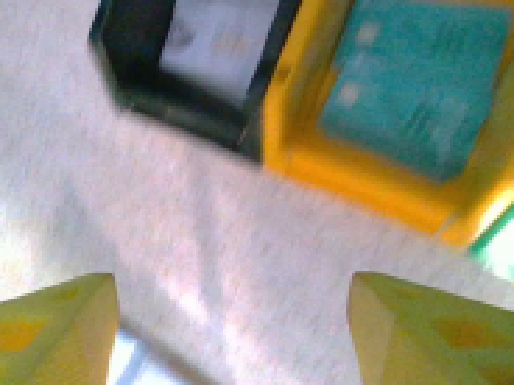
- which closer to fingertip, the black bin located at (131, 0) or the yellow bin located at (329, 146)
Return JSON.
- {"answer": "yellow bin"}
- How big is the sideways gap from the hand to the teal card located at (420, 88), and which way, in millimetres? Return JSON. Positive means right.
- {"right_mm": 114}
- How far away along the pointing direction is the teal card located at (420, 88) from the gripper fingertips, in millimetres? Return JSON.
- {"answer_mm": 167}
